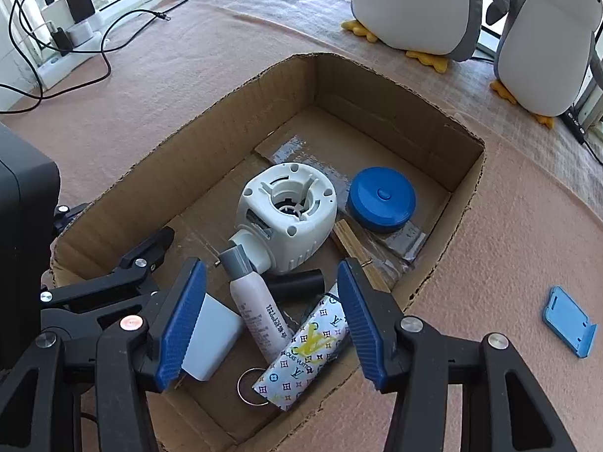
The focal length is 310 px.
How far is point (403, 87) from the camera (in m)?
0.204
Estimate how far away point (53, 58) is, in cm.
36.9
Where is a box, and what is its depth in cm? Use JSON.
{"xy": [190, 149], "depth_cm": 21.1}
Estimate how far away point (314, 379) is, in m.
0.139
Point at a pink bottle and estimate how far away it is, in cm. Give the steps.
Position in the image: (257, 312)
Opposite edges: (238, 312), (271, 294)
Span in the image = √((271 − 238)² + (312 − 294)²) = 38 px
Real span ≈ 2.0 cm
Depth = focal length × real span / span in the image = 310 × 2.0 / 38 = 16.3 cm
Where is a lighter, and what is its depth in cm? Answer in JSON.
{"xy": [304, 357], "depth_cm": 14.0}
